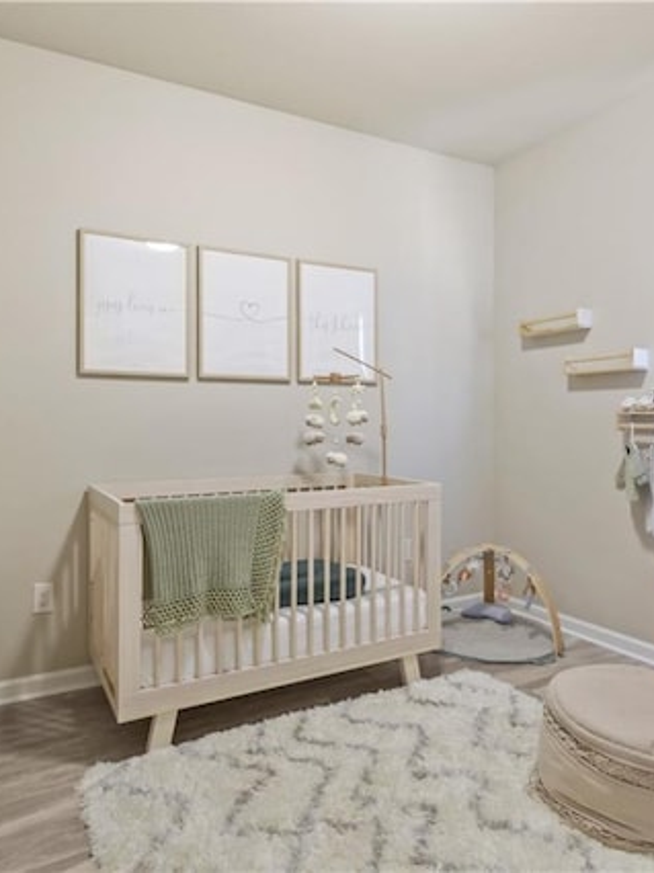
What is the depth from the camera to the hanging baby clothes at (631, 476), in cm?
266.6
